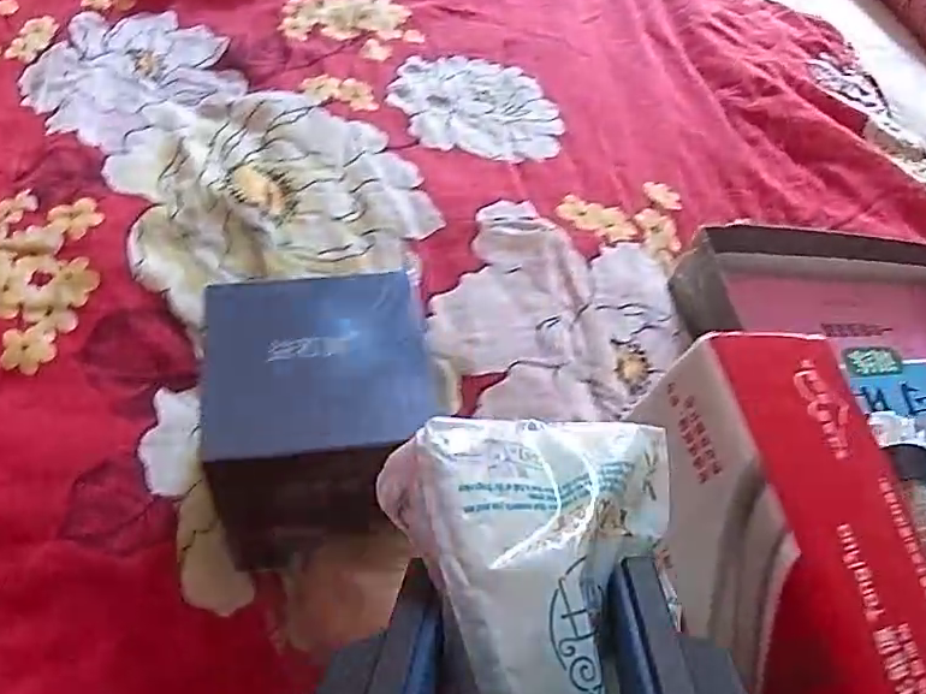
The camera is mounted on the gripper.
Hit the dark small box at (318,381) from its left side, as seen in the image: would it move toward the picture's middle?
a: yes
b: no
a
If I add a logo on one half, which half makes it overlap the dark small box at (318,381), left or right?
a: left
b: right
a
